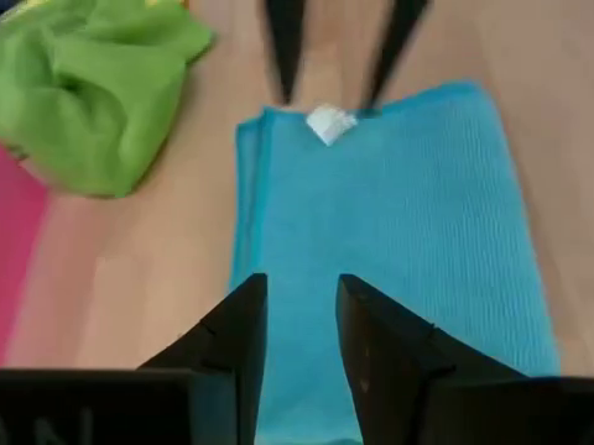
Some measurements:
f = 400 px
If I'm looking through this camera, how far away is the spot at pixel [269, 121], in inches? around 10.6 inches
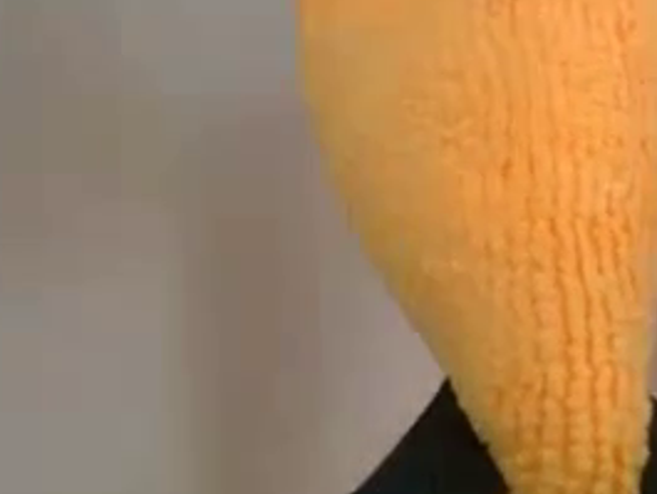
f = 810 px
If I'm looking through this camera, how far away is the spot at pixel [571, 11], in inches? around 3.3 inches
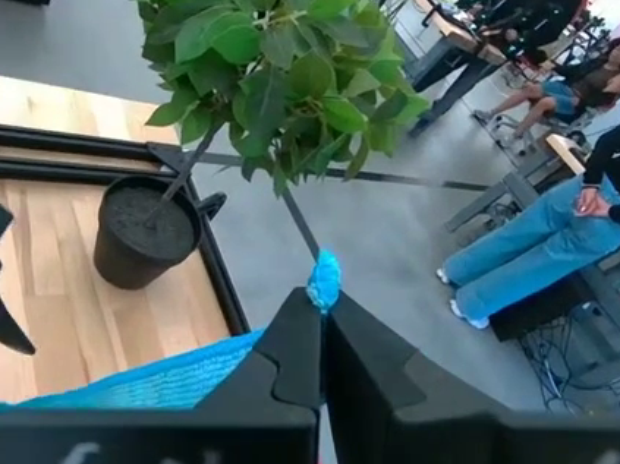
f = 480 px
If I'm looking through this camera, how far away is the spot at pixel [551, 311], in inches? around 116.0 inches
